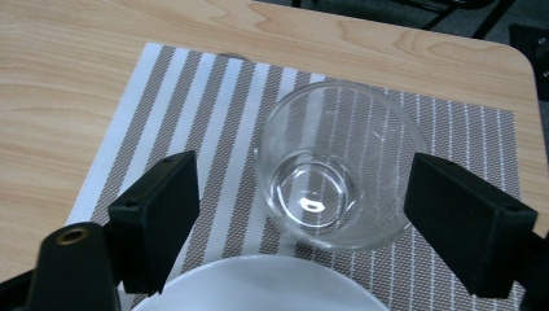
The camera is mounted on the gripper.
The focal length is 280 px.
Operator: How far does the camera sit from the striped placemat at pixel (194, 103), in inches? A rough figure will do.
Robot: 8 in.
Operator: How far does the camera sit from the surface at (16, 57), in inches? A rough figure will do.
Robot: 9 in.
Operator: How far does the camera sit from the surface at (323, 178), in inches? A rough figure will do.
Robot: 8 in.
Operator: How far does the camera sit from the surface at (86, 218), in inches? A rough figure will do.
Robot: 7 in.
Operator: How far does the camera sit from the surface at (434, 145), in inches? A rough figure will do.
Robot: 8 in.
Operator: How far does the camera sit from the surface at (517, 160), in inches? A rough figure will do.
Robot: 8 in.
